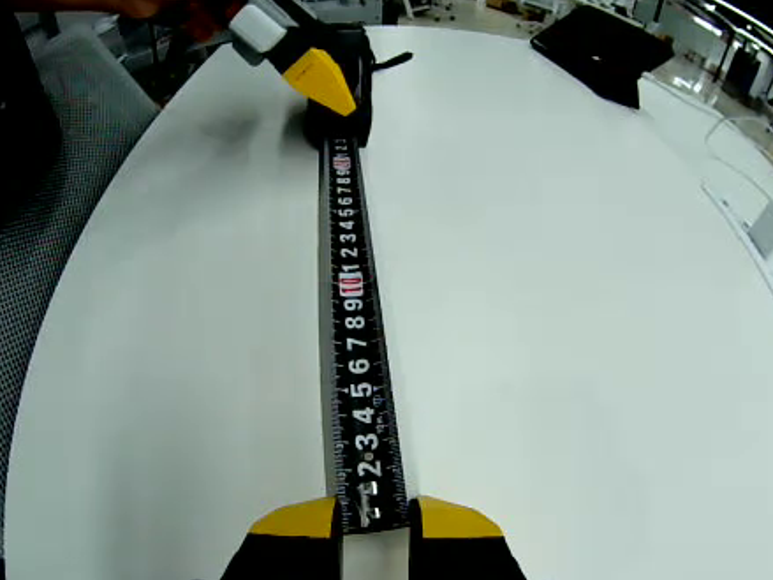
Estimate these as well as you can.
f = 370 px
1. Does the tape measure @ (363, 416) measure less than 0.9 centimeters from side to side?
No.
